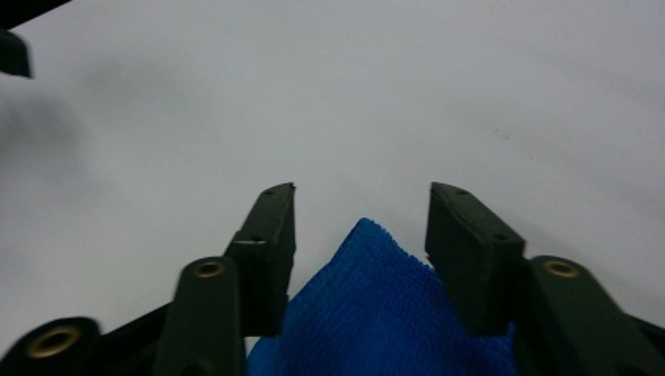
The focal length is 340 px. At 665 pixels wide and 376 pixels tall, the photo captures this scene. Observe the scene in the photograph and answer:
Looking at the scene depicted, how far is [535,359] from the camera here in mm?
62

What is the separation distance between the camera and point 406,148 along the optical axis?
6.35 inches

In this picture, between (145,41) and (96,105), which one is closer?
(96,105)

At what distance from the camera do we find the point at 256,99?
19.6cm

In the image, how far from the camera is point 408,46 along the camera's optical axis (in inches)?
7.91

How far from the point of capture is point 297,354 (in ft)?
0.32

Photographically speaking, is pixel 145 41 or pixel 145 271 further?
pixel 145 41

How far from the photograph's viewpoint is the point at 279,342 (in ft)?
0.32

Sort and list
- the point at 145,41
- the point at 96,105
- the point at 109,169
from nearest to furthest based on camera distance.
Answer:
the point at 109,169 < the point at 96,105 < the point at 145,41

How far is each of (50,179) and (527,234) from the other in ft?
0.79

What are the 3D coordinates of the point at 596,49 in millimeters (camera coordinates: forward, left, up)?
(175, -137, 72)

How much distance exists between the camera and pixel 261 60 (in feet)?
0.71

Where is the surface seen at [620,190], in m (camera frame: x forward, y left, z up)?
(0.133, -0.114, -0.001)

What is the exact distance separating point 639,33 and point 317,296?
0.21 metres

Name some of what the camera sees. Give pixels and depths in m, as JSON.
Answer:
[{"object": "cloth", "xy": [369, 312], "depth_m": 0.102}]

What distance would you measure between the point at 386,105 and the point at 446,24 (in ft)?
0.25

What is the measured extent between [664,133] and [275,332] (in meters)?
0.18

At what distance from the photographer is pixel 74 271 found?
153 mm
